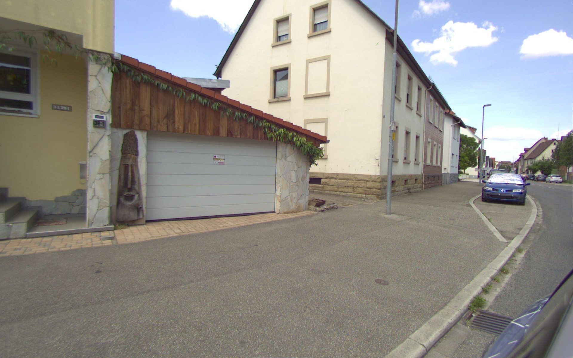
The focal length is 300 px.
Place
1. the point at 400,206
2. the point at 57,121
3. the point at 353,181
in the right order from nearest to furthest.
the point at 57,121 → the point at 400,206 → the point at 353,181

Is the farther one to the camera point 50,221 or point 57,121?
point 57,121

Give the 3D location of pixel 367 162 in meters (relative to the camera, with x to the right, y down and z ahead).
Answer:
(3.73, -0.55, 13.06)

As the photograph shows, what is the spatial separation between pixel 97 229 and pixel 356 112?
10900mm

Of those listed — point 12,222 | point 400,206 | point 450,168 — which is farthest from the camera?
point 450,168

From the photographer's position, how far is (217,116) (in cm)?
716

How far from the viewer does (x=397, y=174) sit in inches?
577

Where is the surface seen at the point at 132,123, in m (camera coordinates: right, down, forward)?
(-3.09, -1.04, 6.09)

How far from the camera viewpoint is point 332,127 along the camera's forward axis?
14.0m

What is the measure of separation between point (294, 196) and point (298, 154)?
118cm

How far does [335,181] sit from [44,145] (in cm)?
1069

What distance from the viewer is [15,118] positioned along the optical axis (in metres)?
5.94

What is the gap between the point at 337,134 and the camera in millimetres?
13775

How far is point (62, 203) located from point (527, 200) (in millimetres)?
20107

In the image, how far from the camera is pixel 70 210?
6.46 m

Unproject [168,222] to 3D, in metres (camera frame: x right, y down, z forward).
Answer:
(-2.54, 1.02, 6.62)

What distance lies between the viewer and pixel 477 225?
7974 millimetres

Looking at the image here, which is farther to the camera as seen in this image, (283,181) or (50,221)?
(283,181)

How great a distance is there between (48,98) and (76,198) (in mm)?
2090

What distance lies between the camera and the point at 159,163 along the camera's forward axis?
6723mm

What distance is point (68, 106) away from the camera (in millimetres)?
6409

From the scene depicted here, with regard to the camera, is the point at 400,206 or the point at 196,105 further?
the point at 400,206

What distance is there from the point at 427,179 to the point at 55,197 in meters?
20.6
